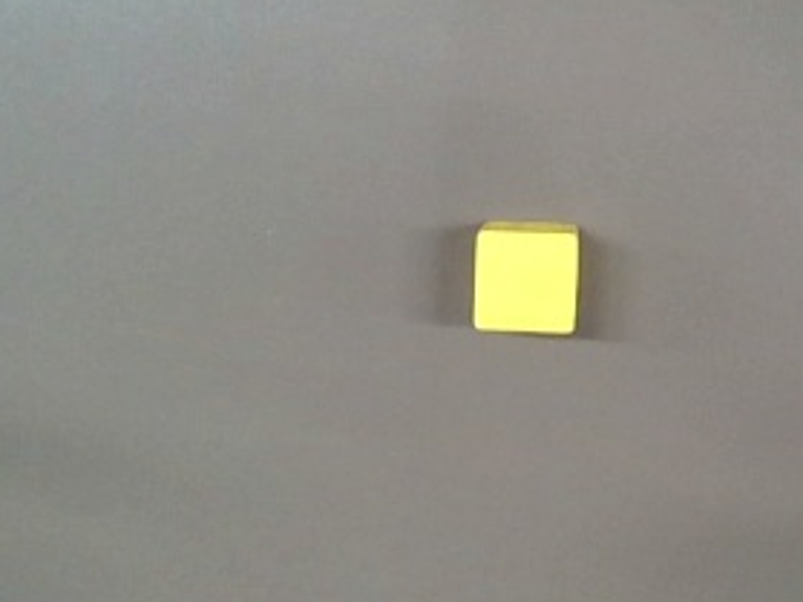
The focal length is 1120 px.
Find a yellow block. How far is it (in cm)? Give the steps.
Pixel: (525, 257)
Opposite edges: (525, 223), (525, 332)
Size in the image = 332 − 223 = 109 px
Actual size ≈ 5.3 cm
Distance from the camera = focal length × actual size ÷ size in the image = 1120 × 5.3 ÷ 109 = 54.5 cm
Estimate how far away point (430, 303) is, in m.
0.599
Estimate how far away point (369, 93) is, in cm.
58.2
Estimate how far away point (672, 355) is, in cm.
60.2
